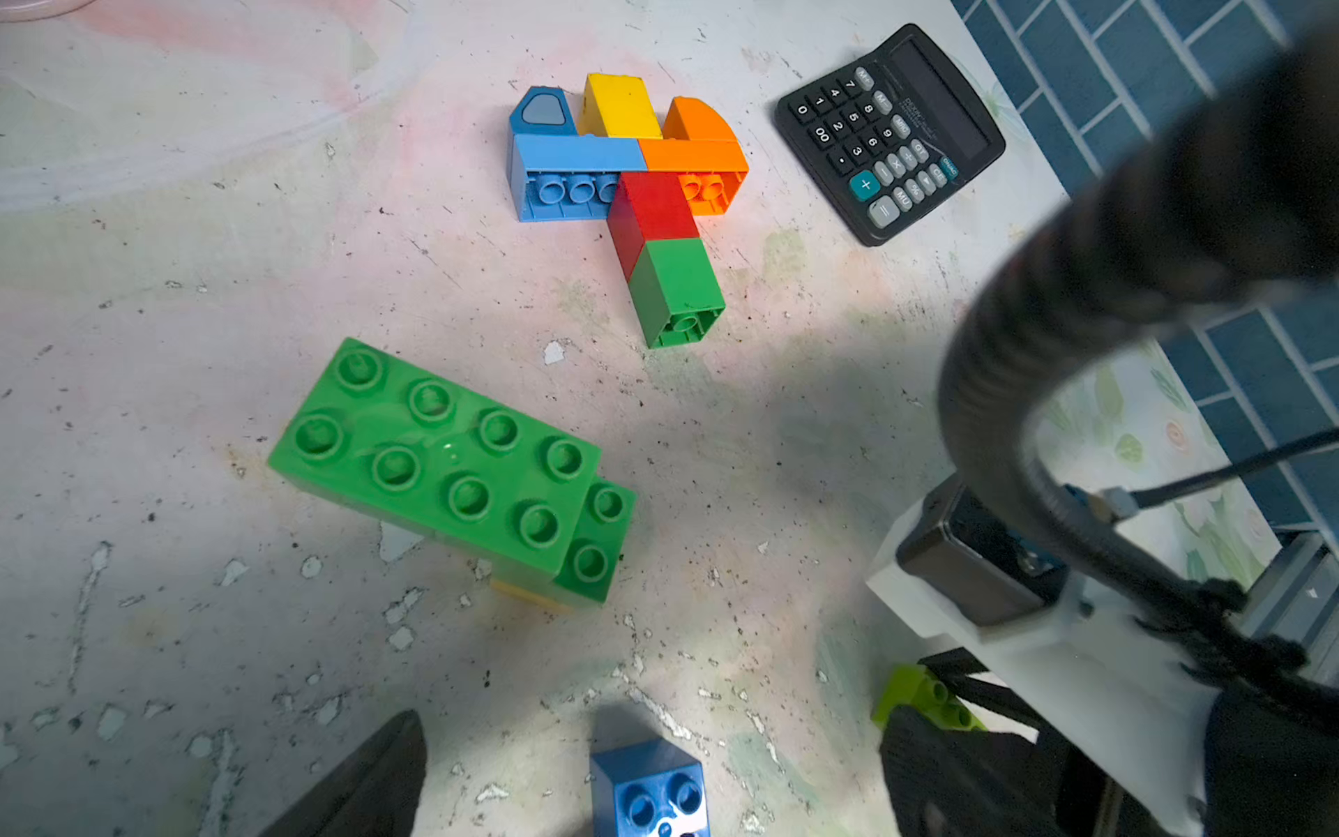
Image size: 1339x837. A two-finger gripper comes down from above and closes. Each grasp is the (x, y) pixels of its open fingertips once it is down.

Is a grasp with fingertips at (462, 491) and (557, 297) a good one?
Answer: No

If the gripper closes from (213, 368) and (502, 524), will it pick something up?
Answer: No

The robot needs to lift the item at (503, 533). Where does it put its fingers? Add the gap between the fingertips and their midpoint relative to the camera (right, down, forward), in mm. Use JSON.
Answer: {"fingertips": [[407, 594], [500, 398]], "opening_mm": 55, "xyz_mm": [-54, 10, 128]}

